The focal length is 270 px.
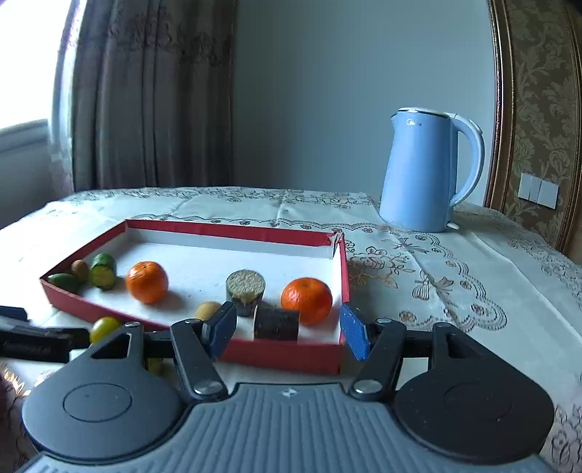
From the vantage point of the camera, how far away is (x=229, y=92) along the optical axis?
1.247 m

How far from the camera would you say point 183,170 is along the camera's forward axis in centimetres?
117.0

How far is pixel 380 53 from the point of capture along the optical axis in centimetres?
91.2

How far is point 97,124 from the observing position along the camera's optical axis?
0.700 metres

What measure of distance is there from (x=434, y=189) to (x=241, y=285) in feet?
1.289

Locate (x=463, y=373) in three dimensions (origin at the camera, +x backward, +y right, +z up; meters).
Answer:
(-0.054, 0.045, -0.034)

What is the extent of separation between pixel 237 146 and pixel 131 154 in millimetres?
604

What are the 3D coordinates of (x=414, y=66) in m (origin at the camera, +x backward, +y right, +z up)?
(-0.852, 0.514, 0.718)

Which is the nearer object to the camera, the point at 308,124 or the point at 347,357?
the point at 347,357

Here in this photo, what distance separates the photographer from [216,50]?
43.90 inches

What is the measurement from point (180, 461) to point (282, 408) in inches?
0.97

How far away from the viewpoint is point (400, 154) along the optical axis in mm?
468

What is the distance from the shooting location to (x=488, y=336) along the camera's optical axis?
20.8 centimetres

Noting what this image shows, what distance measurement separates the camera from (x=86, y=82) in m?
0.603

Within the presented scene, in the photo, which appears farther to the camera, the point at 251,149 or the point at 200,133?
the point at 251,149

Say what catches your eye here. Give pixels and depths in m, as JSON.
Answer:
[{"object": "light blue kettle", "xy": [426, 171], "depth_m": 0.437}, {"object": "red tray", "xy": [283, 355], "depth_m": 0.174}]

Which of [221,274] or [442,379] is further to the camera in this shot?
[221,274]

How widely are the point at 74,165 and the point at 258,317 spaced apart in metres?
0.903
